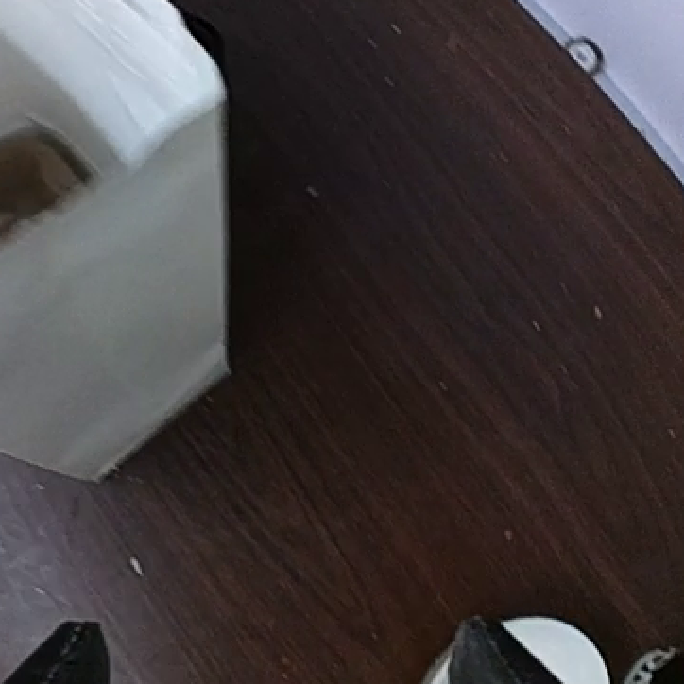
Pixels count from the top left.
How long is a straight line from the fingertips to the brown cup carrier located at 17,180, in inches? Round it. Tell me briefly. 16 inches, roughly.
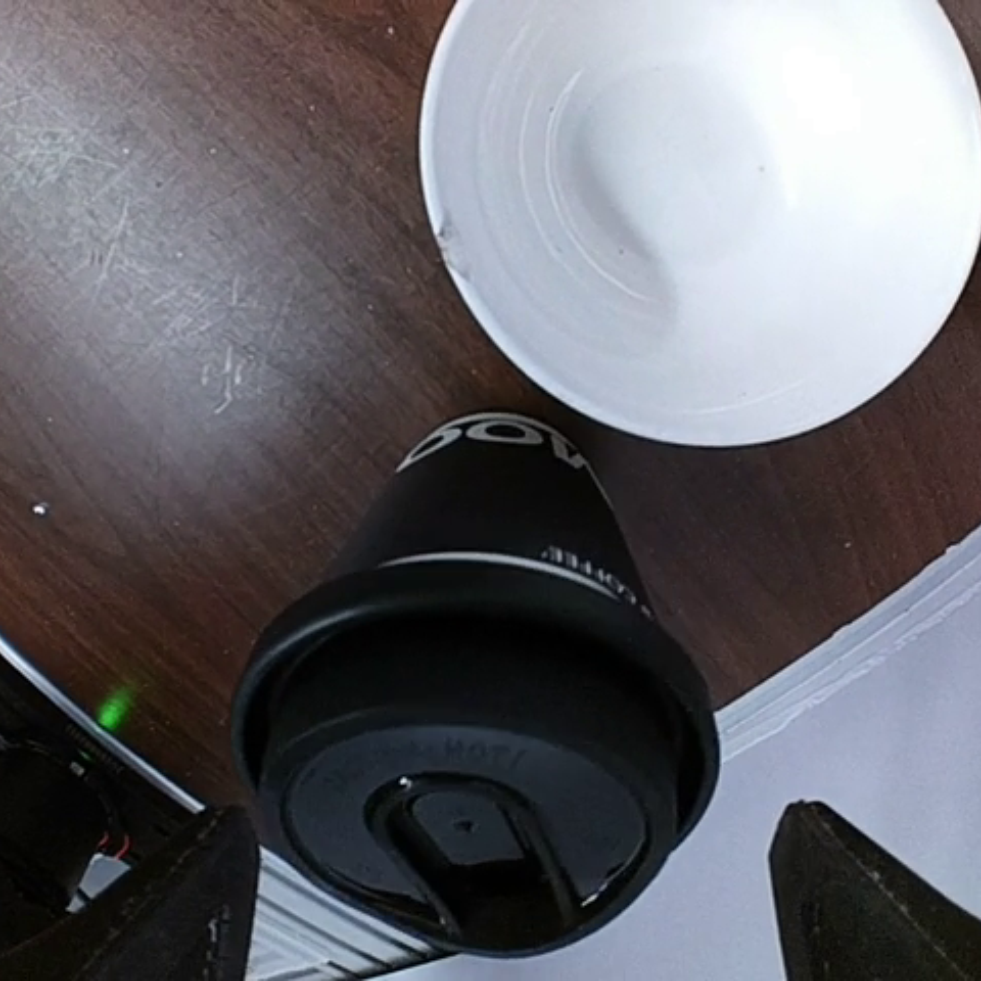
How long is a straight line from the fingertips to the white bowl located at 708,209, in inches? Round it. Tell me briefly. 6 inches, roughly.
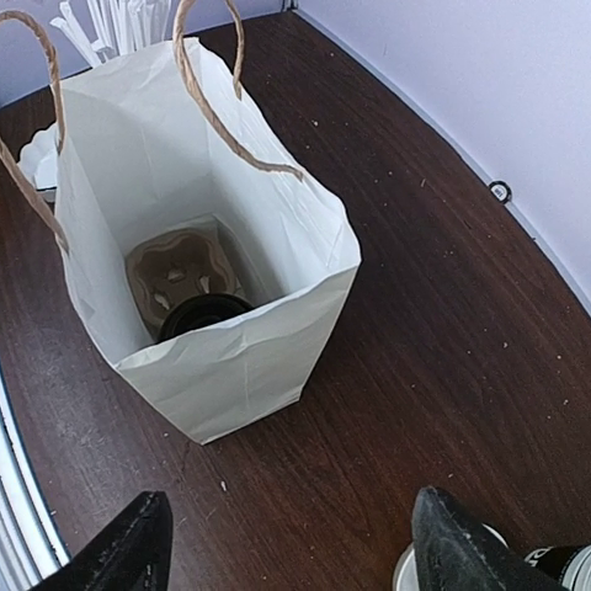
How long is a straight line from the fingertips to the bag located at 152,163, in inches? Round it. Tell me briefly. 13 inches, roughly.
